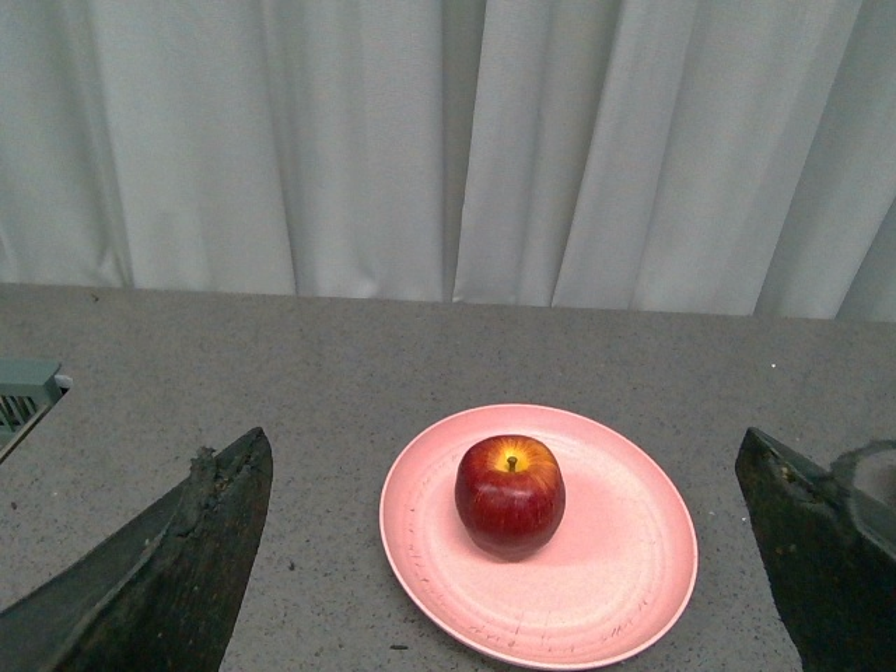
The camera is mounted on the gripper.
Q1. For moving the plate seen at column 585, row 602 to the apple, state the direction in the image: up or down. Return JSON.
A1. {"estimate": "up"}

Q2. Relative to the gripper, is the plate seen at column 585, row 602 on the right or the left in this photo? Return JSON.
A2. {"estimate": "right"}

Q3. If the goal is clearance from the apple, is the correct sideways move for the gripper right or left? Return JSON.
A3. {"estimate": "left"}

